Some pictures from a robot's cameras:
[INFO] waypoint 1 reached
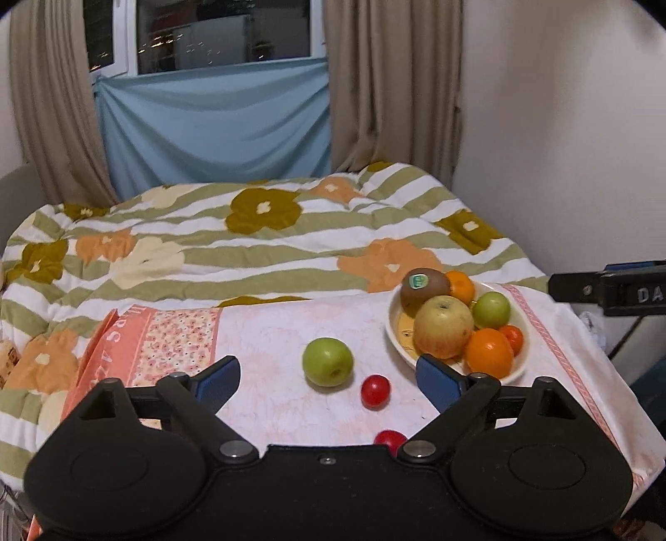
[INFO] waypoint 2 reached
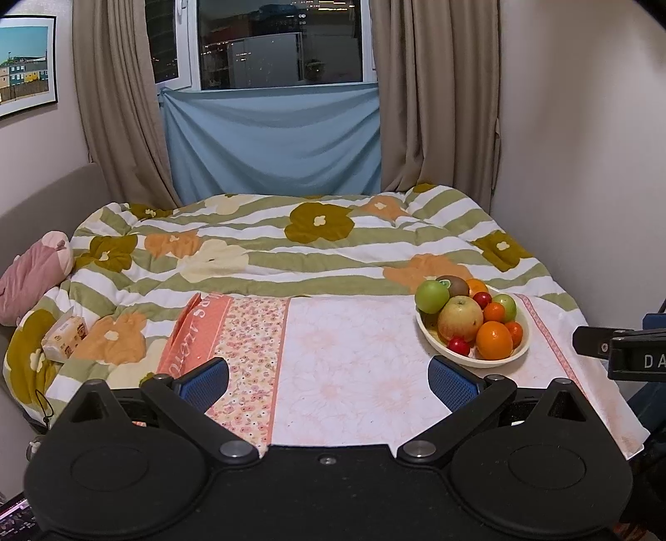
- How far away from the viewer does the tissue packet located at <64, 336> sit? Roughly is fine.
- 60 cm
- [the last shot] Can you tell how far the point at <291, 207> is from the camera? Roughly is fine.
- 123 cm
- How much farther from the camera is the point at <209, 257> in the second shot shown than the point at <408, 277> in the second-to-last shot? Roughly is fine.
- 64 cm
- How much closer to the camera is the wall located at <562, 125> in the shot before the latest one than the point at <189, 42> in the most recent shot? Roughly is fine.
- 40 cm
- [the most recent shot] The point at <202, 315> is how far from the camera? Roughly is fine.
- 52 cm
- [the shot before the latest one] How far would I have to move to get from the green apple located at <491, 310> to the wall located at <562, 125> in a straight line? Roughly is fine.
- 90 cm
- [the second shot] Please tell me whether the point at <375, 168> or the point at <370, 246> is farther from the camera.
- the point at <375, 168>
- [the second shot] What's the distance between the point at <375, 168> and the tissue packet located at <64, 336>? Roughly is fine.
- 160 cm
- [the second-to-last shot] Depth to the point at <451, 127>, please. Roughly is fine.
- 127 cm
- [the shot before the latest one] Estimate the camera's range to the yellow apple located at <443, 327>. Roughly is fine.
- 32 cm
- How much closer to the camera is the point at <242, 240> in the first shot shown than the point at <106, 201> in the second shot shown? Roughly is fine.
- 43 cm
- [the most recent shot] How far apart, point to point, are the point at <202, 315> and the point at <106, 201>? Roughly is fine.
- 137 cm
